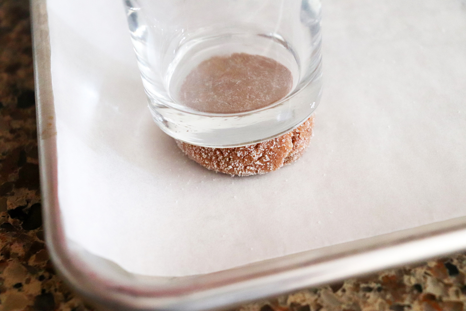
> Depth to the glass bottom, please.
1. 103 mm
2. 448 mm
3. 214 mm
4. 49 mm
3. 214 mm
> What depth does the camera see point 462,72 at?
1. 450 mm
2. 264 mm
2. 264 mm
> The glass bottom @ 241,121 to the flattened cookie dough @ 254,153, how far? No need to be exact.
18 mm
> Please tell me the depth of the flattened cookie dough @ 254,153 as seen from the camera.
1. 228 mm
2. 412 mm
3. 744 mm
1. 228 mm
> Estimate the distance from the camera to point 189,81.
1. 34 mm
2. 65 mm
3. 235 mm
4. 124 mm
3. 235 mm
> how far away is point 189,81 from point 352,218
1. 255 mm
2. 140 mm
3. 463 mm
4. 77 mm
4. 77 mm
> What's the distance to point 352,218 from the camera position?
1. 216 mm
2. 101 mm
1. 216 mm
> what depth is point 297,45 at
1. 356 mm
2. 157 mm
3. 236 mm
3. 236 mm
